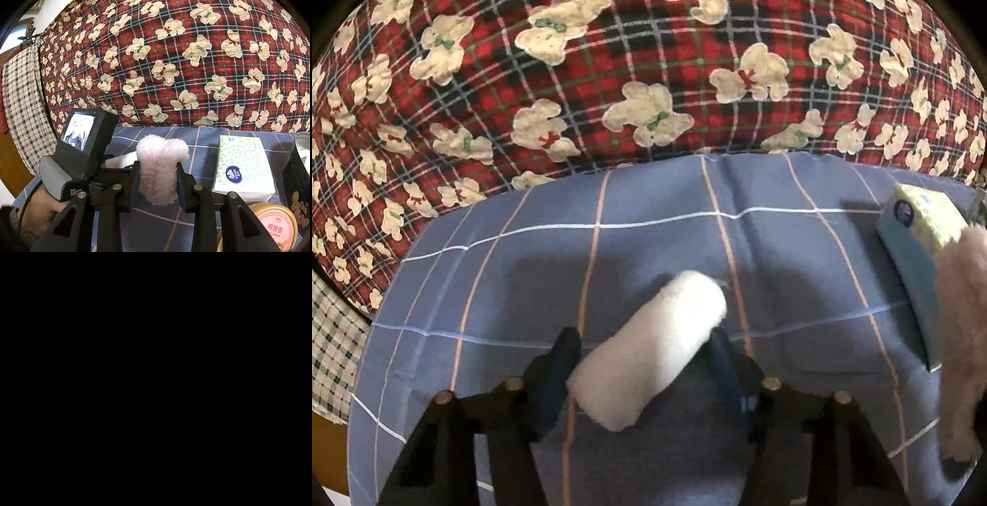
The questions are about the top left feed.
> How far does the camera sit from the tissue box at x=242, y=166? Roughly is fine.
Close to 130 mm.
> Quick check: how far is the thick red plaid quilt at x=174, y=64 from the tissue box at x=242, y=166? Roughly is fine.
That's roughly 270 mm.
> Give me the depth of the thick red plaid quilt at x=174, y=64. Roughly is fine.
Looks like 264 mm.
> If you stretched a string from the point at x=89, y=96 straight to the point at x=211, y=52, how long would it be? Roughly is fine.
Somewhere around 463 mm.
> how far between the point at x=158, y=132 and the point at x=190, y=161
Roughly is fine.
The distance is about 157 mm.
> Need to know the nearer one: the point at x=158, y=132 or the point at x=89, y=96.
That's the point at x=158, y=132.
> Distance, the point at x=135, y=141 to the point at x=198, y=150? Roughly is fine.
Looks like 176 mm.
